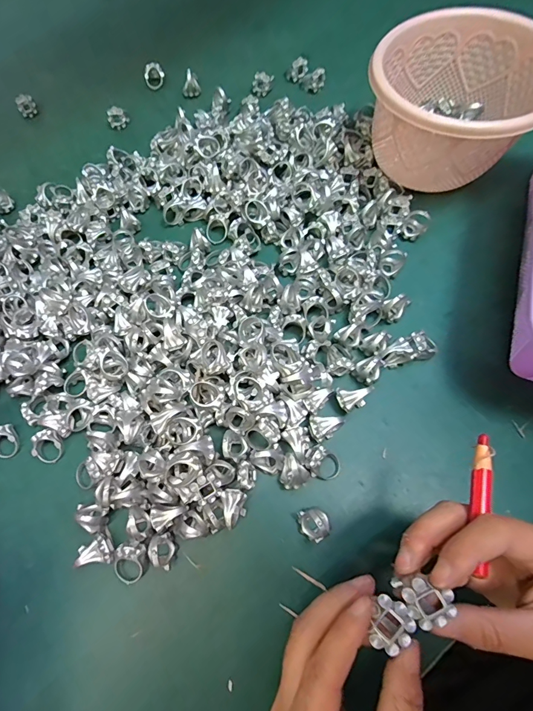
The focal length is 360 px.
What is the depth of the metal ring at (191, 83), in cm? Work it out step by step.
Edges: (191, 69), (185, 98)
Actual span ≈ 3.4 cm
Apparent span = √((191 - 185)² + (98 - 69)²) = 30 px
Depth = focal length × actual span / apparent span = 360 × 3.4 / 30 = 40.8 cm
